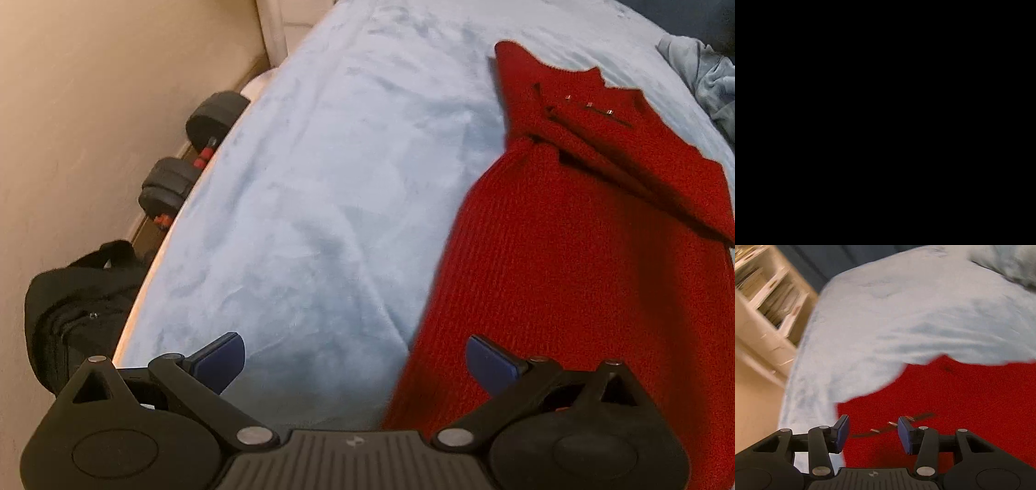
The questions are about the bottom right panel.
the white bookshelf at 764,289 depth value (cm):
72
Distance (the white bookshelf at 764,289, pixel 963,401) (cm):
101
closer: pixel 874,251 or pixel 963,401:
pixel 963,401
